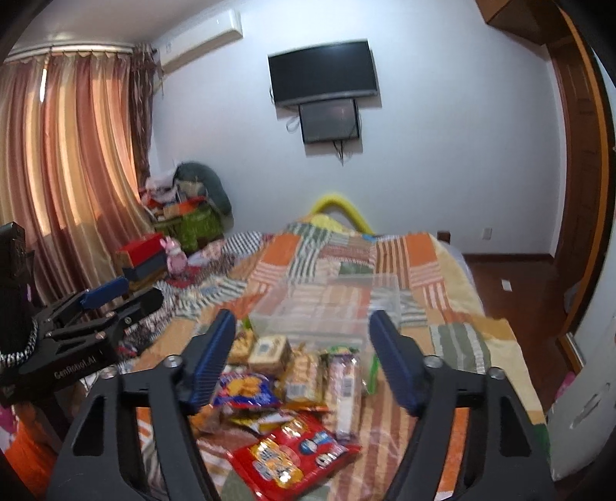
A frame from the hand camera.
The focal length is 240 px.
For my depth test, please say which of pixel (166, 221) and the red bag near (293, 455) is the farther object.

Pixel (166, 221), it's more distant.

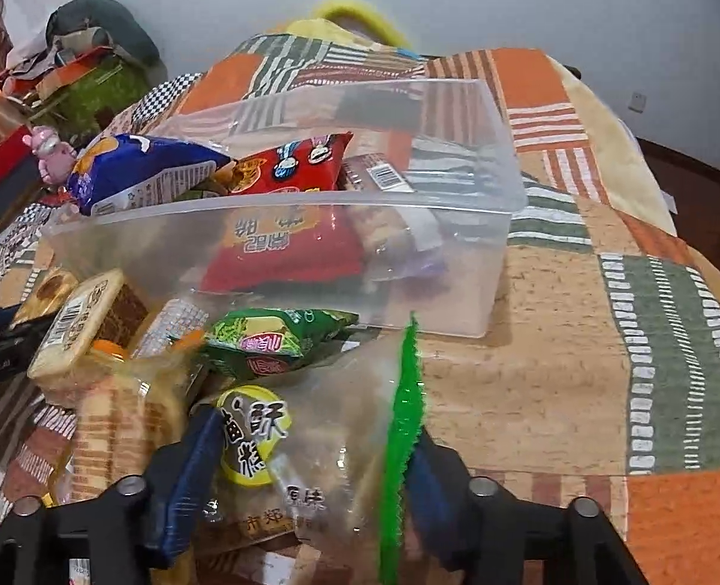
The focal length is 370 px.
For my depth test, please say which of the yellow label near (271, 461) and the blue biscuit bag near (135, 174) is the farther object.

The blue biscuit bag, it's more distant.

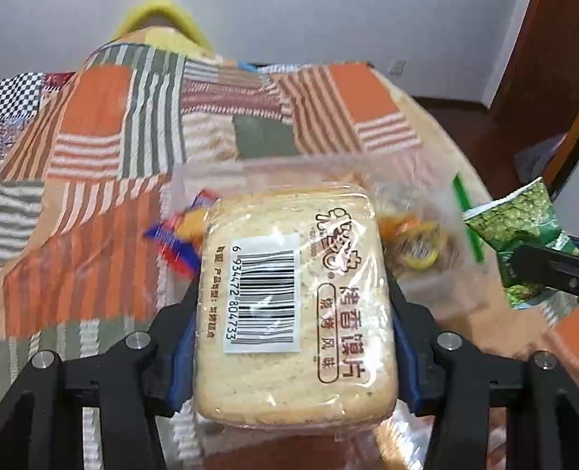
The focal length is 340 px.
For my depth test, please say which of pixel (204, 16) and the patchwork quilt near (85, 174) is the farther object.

Pixel (204, 16), it's more distant.

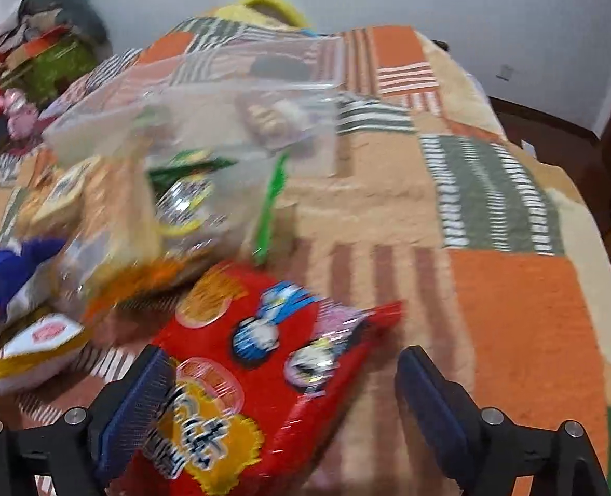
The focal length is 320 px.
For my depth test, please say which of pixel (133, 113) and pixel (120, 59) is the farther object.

Pixel (120, 59), it's more distant.

